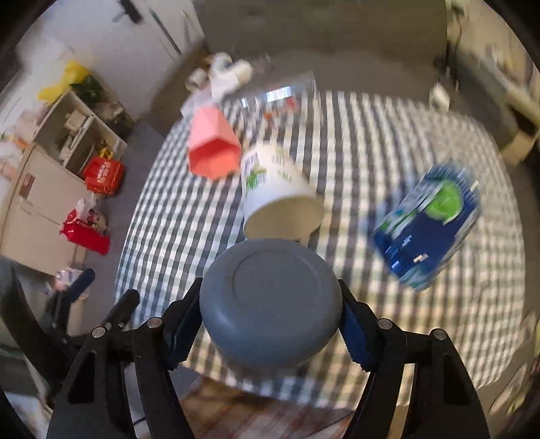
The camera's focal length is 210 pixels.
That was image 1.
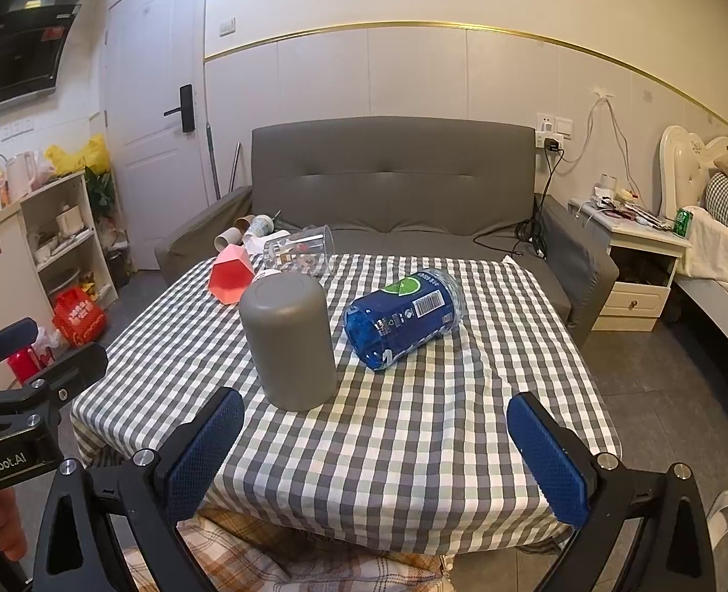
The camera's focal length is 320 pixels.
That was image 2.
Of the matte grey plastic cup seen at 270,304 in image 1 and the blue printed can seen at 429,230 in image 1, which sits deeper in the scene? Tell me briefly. Probably the blue printed can.
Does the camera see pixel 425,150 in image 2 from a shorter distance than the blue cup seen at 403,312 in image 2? no
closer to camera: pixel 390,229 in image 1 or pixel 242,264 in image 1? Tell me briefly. Pixel 242,264 in image 1, by the look of it.
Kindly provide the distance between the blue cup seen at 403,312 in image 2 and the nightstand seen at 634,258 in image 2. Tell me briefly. approx 1.270 m
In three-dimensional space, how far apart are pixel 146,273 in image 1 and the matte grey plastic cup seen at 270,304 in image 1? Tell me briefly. Around 0.221 m.
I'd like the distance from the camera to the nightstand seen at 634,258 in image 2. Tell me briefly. 0.939 m, roughly.
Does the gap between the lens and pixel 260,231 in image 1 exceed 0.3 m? no
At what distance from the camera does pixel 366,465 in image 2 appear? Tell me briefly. Somewhere near 0.208 m.
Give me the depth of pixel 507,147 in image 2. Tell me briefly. Depth: 1.015 m.
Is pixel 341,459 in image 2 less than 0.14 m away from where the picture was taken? no
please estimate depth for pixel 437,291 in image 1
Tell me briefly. I'd say 0.142 m.
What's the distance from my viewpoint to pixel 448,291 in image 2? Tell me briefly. Its depth is about 0.301 m.
